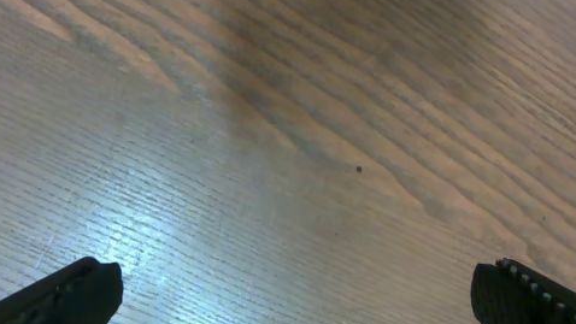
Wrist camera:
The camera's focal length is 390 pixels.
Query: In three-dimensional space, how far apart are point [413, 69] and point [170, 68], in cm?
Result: 14.1 cm
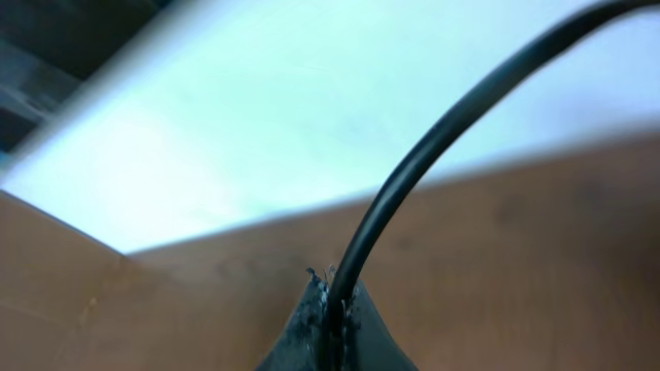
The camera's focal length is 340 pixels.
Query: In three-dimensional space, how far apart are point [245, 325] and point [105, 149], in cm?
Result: 42.6 cm
